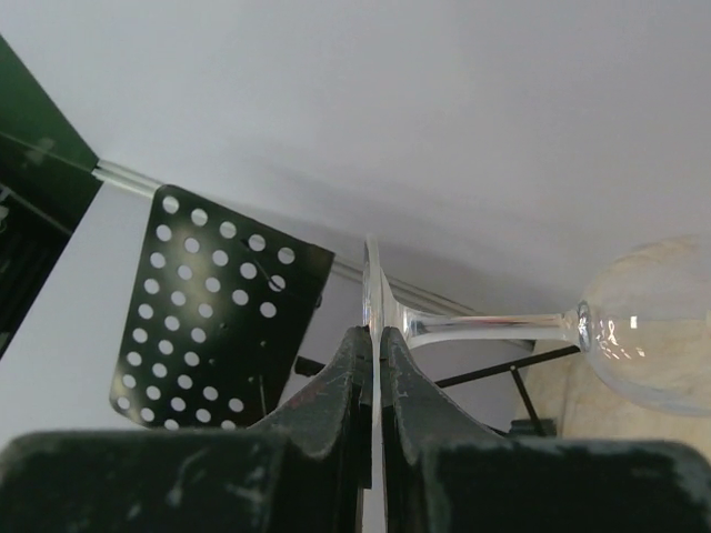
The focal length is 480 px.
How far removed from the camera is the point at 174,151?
30.93 inches

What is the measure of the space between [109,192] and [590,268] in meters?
0.877

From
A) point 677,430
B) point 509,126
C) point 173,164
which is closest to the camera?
point 509,126

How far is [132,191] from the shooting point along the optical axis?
0.970m

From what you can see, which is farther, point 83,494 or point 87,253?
point 87,253

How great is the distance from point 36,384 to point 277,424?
99.0cm

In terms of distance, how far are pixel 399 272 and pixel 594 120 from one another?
1.991ft

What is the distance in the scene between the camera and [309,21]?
390mm

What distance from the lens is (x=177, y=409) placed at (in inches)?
29.87

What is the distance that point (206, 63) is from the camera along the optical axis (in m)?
0.511

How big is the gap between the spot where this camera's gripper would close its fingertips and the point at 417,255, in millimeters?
669

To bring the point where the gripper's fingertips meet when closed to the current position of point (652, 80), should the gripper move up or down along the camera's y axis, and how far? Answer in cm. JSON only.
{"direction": "up", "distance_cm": 14.6}

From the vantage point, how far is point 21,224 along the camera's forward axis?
2.503 m

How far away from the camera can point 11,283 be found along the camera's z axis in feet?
8.583

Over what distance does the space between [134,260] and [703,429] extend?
938mm

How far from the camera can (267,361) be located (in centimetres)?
69.5

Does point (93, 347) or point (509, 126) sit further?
point (93, 347)

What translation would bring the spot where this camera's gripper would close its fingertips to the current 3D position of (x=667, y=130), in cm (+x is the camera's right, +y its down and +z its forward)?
(22.6, -12.3, 19.2)

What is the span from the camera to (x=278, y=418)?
8.1 centimetres

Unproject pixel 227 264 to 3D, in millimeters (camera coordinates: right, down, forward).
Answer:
(-173, -2, 667)

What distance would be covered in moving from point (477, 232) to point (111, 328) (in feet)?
2.263

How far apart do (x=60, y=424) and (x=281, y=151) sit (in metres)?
0.644

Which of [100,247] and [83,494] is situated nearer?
[83,494]

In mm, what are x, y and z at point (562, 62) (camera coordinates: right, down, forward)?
(145, -142, 325)

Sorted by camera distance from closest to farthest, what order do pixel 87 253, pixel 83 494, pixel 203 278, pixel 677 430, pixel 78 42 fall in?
pixel 83 494
pixel 677 430
pixel 78 42
pixel 203 278
pixel 87 253

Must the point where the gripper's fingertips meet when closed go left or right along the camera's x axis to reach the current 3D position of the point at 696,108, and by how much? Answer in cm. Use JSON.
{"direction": "right", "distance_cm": 22.7}

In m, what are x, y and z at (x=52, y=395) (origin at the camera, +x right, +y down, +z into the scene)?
(-0.534, 0.229, 0.878)
